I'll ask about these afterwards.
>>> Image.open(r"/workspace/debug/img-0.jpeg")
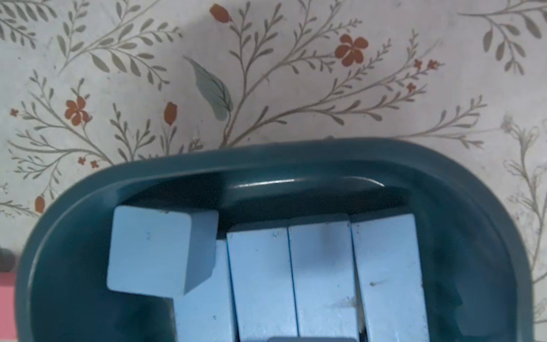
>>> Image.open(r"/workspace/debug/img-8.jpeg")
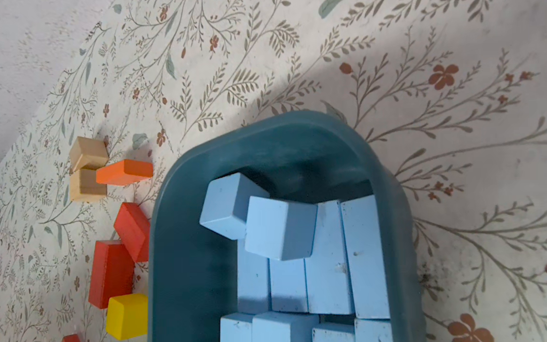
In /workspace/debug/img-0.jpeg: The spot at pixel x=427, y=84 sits 15 centimeters from the camera.
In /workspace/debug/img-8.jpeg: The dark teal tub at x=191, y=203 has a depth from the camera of 23 centimeters.
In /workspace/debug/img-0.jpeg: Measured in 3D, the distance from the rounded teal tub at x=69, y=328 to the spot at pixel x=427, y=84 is 17 centimeters.
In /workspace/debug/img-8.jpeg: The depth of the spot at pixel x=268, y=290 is 21 centimeters.
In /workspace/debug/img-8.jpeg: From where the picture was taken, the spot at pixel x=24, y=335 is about 55 centimeters away.
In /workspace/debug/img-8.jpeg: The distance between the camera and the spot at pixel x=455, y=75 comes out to 17 centimeters.
